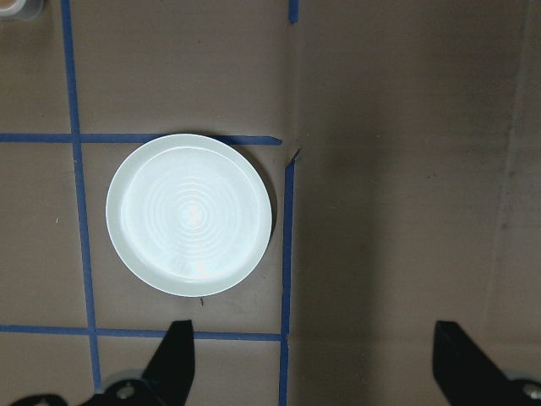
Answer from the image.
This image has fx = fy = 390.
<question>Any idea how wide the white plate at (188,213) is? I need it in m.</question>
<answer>about 0.184 m</answer>
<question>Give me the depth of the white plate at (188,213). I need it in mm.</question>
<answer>about 444 mm</answer>
